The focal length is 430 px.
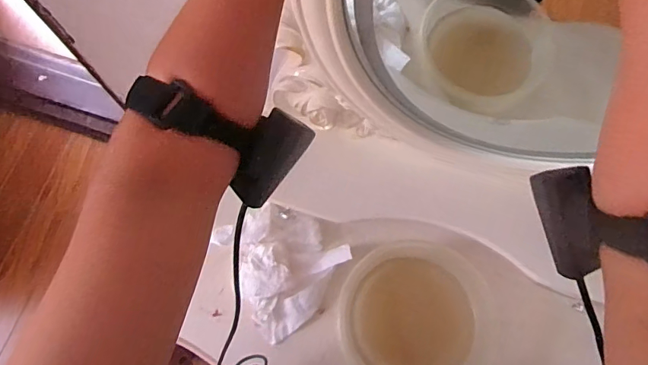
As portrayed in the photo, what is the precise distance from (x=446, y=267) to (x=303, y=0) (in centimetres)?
52.4

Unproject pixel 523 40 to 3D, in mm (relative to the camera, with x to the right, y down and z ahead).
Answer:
(390, -277, 837)

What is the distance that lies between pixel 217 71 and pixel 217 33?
0.071 ft

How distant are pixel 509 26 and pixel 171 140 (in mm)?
808

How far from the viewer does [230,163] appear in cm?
27.5

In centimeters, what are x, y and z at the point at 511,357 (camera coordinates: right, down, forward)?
(29.7, 27.8, 68.0)

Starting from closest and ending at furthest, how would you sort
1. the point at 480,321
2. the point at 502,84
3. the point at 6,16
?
the point at 480,321 → the point at 502,84 → the point at 6,16

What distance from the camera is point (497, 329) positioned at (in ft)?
2.29

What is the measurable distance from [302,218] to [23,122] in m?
1.53

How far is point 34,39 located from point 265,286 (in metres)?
1.66

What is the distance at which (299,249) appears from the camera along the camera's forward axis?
0.78m

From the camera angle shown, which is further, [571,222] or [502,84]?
[502,84]

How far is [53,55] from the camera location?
1.77 meters

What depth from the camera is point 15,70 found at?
1.71 m

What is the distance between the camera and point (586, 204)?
0.846 feet

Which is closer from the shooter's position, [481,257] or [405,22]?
[481,257]

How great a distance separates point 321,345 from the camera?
2.442ft

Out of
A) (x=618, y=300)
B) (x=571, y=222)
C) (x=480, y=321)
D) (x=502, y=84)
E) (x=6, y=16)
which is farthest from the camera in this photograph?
(x=6, y=16)

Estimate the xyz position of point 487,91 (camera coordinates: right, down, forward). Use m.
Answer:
(0.343, -0.191, 0.902)

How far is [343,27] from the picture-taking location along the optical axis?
459 millimetres

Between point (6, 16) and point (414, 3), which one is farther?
point (6, 16)

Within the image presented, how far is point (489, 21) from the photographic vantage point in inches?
34.02

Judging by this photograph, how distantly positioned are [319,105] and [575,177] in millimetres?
426
